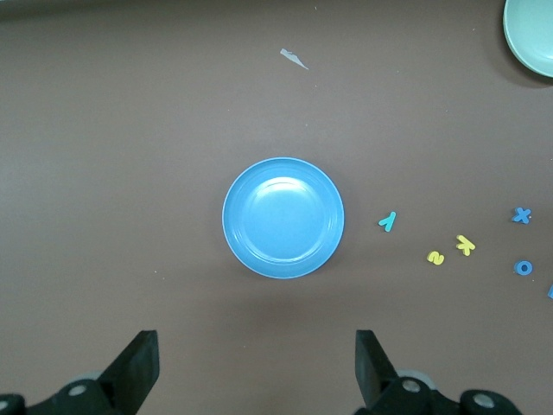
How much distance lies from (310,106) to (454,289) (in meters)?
0.393

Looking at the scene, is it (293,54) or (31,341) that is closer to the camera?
(293,54)

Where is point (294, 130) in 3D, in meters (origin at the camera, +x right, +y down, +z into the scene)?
(0.025, -0.135, 0.558)

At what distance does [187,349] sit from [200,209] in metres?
0.248

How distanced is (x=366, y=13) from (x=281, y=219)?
0.364m

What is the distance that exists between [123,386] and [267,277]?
46.1 centimetres

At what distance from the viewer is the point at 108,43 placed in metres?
0.557

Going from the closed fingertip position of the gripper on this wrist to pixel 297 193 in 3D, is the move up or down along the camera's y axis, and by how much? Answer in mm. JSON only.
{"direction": "up", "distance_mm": 92}

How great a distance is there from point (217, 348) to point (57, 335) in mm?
288

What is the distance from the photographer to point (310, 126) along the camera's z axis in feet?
1.826

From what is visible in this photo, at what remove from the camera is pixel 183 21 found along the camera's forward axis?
0.551 m

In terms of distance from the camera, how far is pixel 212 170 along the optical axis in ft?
1.857

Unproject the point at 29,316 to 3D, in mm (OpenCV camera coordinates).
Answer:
(-445, 187, 592)

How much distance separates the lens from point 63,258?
22.97 inches

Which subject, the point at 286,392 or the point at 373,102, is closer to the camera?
the point at 373,102

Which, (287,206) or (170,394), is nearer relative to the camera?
(287,206)

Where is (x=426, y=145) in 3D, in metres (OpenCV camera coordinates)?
(0.244, -0.109, 0.553)

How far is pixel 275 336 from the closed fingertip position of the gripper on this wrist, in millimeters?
444

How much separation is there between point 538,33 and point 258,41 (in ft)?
1.453

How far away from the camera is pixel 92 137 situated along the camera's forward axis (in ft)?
1.864

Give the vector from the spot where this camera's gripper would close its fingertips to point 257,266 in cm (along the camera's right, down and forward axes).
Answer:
(-2.5, 2.9, 38.9)

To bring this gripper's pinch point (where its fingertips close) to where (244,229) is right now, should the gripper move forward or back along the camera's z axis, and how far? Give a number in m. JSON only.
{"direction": "forward", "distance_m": 0.396}

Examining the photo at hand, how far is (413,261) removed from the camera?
0.565 m

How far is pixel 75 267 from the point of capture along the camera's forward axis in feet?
1.916

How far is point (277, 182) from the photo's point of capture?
555 millimetres
